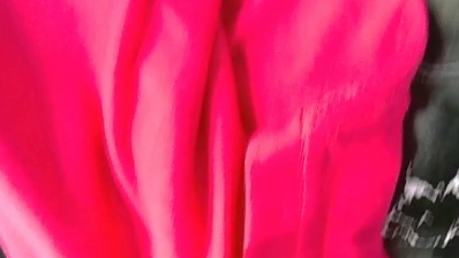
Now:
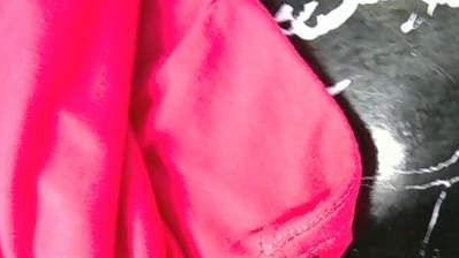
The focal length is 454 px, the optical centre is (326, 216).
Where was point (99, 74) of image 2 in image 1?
out of view
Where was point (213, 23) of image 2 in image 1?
out of view
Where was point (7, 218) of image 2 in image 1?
[105, 80]
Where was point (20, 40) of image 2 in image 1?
out of view
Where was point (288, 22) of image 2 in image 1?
out of view
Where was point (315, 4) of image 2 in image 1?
out of view
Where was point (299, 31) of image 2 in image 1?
out of view
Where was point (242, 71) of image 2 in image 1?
out of view
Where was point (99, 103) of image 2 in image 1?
out of view
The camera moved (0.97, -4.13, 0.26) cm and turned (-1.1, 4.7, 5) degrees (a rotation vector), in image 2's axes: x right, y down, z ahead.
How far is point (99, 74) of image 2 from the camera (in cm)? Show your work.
In image 1: out of view, so can't triangulate
Depth by eye: about 13.2 cm
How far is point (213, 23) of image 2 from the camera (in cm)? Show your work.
In image 1: out of view, so can't triangulate
Depth by eye: about 13.4 cm
